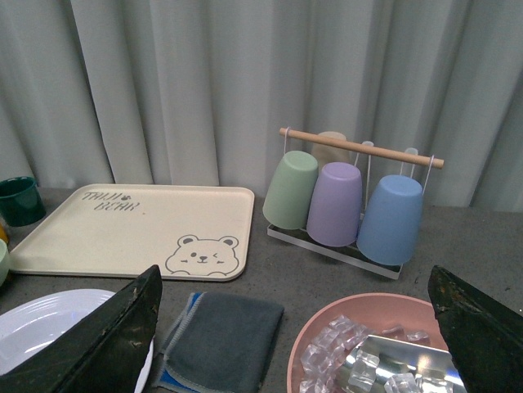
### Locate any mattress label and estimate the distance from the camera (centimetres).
This photo doesn't show any mattress label.

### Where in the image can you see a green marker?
I'd need a view that shows the green marker, and this one doesn't.

